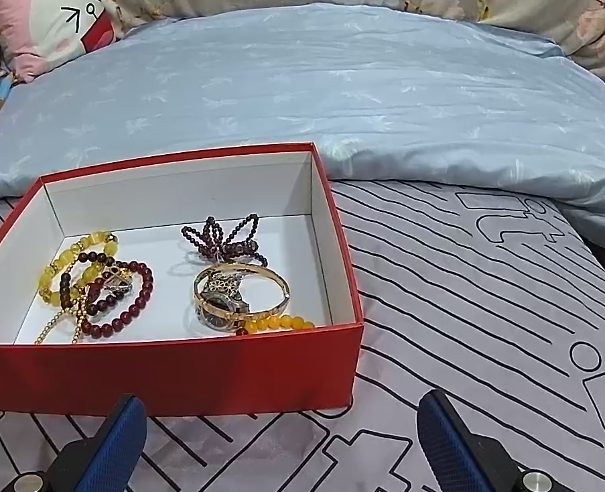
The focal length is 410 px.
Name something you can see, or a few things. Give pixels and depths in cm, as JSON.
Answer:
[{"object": "pink rabbit cushion", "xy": [45, 9], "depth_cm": 68.0}]

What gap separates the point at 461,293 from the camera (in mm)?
269

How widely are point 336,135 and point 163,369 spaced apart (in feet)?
0.924

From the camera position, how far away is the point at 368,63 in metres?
0.630

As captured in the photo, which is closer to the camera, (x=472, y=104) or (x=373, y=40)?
(x=472, y=104)

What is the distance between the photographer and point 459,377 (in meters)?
0.218

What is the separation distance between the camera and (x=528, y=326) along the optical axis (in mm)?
245

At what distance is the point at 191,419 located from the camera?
0.199 m

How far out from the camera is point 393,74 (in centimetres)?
57.9

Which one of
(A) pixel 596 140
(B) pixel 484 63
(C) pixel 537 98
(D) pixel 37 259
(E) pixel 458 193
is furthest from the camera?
(B) pixel 484 63

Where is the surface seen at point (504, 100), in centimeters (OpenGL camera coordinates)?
(29.9, 22.3, -54.1)

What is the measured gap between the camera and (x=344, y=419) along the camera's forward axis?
0.200 meters

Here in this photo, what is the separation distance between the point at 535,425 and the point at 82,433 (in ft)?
0.826

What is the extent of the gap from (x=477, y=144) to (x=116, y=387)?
37.7 cm

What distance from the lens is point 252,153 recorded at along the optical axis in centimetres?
30.7

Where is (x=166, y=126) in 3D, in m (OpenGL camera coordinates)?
(-0.144, 0.132, -0.419)

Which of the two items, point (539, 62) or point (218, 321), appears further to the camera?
point (539, 62)

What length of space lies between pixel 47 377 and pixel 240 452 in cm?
10.4
